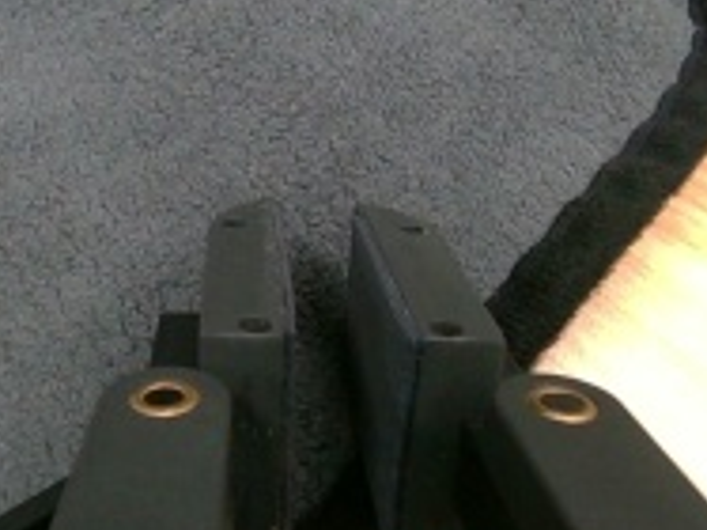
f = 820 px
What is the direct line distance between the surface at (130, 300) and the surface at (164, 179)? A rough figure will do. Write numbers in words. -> two centimetres
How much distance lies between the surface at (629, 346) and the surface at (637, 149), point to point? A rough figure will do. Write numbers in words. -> three centimetres
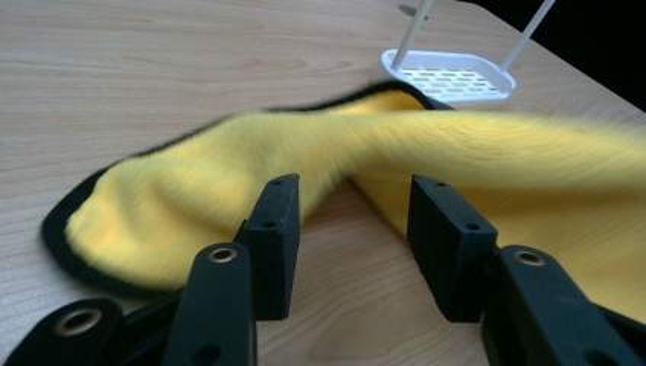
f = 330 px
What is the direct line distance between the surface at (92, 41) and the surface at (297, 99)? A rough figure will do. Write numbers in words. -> fifteen centimetres
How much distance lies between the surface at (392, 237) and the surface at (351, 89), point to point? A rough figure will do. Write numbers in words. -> fifteen centimetres
